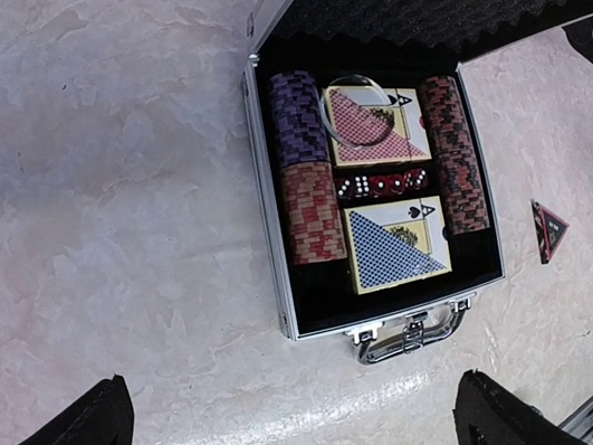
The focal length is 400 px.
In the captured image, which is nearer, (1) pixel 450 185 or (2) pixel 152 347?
(2) pixel 152 347

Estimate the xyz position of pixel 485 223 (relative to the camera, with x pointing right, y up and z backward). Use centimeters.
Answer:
(15.8, -0.1, -30.6)

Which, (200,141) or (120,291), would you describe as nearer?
(120,291)

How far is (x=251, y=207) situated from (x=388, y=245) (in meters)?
0.107

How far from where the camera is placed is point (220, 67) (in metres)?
0.302

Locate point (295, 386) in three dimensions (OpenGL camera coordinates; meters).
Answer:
(0.000, -0.126, -0.288)

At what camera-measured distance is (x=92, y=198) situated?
261 mm

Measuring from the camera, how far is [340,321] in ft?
0.889

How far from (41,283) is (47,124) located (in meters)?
0.121

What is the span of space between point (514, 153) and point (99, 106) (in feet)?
1.354

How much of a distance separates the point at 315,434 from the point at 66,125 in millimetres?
310

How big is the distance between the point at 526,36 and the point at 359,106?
0.494 feet

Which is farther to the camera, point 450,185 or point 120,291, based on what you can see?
point 450,185

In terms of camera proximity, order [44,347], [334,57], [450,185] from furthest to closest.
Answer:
[450,185] → [334,57] → [44,347]

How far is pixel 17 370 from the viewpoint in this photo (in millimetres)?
227

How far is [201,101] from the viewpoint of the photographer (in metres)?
0.294

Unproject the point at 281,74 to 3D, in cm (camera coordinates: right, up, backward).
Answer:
(-1.0, 10.8, -27.4)

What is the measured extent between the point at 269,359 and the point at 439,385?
162 millimetres

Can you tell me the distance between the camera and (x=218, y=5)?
30.9cm

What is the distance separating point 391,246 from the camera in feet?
0.975

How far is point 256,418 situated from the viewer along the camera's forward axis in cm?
27.5

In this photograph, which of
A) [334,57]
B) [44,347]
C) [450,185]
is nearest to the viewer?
[44,347]

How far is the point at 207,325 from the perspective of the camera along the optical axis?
0.902 ft
